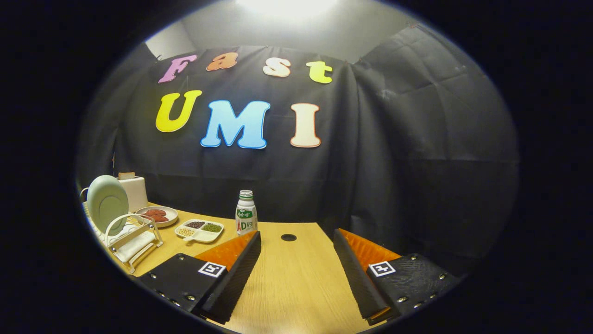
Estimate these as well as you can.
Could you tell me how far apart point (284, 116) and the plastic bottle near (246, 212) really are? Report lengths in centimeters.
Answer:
about 66.9 centimeters
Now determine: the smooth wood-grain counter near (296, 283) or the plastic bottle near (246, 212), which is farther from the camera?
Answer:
the plastic bottle
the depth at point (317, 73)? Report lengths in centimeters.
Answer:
about 89.1 centimeters
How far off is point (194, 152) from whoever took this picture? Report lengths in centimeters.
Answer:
about 66.2 centimeters
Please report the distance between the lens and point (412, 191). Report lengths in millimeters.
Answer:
about 484 millimeters
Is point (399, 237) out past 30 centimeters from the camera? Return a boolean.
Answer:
true
